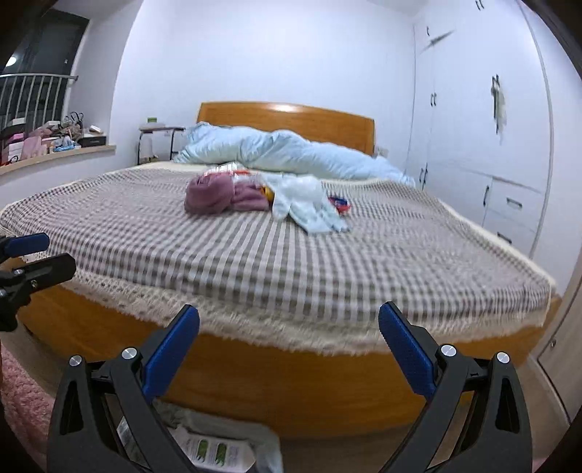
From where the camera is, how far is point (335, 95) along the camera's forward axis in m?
1.850

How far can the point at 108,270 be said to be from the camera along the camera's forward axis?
19.1 centimetres

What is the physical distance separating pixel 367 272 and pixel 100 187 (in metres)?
0.678

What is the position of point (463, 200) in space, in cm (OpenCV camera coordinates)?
(119.4, -27.8, 117.9)

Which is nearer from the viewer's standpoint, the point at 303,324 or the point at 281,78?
the point at 303,324

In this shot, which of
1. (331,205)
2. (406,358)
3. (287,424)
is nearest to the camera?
(406,358)

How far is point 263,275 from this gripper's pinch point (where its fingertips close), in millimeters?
73

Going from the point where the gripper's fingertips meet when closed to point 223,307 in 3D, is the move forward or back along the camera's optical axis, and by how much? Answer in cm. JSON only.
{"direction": "forward", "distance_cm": 6.0}

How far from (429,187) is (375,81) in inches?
48.95

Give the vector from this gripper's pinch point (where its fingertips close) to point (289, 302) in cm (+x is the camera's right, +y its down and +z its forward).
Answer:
(-0.1, 1.8, 6.2)

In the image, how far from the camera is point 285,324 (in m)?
0.189

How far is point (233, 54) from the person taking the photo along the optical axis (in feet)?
5.518

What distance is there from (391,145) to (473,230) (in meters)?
1.869

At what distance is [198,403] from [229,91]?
241.2 centimetres

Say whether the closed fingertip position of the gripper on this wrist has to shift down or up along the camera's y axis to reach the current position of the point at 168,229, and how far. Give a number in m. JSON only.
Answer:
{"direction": "up", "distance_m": 0.051}

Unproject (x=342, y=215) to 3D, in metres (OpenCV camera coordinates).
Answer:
(0.110, -0.052, 0.456)

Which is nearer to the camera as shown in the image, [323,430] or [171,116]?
[323,430]

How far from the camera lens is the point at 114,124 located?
4.292 ft

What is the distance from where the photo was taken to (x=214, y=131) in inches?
52.42

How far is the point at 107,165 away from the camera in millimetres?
1389

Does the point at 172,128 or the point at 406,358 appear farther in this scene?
the point at 172,128

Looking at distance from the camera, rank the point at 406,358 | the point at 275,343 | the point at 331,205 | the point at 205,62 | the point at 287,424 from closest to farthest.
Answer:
the point at 406,358, the point at 275,343, the point at 287,424, the point at 331,205, the point at 205,62

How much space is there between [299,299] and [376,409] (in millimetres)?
263

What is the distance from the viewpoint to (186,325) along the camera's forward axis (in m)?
0.093

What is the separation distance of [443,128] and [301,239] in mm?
1891

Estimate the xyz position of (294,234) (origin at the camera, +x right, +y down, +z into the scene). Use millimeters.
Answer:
(7, -8, 295)

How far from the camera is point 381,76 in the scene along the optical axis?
5.688 feet
